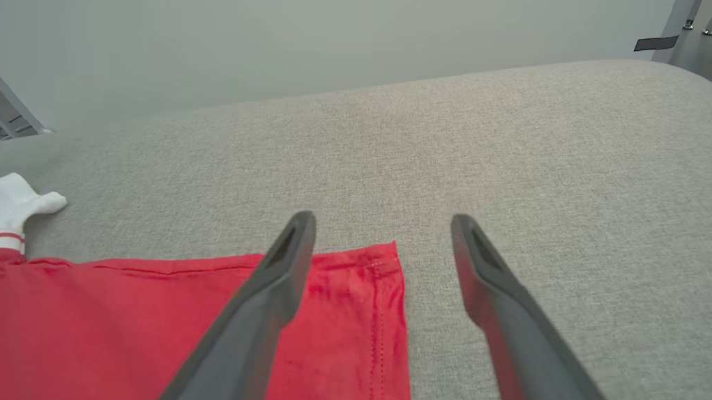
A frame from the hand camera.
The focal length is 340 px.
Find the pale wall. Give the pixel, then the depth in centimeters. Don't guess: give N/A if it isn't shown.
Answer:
(316,12), 51cm
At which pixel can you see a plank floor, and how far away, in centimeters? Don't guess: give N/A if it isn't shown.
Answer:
N/A
